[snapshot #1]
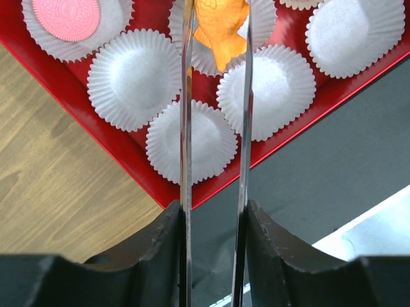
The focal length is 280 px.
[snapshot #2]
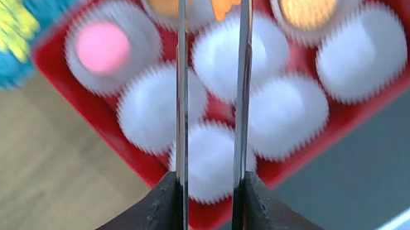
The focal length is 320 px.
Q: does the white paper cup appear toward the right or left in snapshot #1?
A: left
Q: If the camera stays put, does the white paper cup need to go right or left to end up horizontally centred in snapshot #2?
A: left
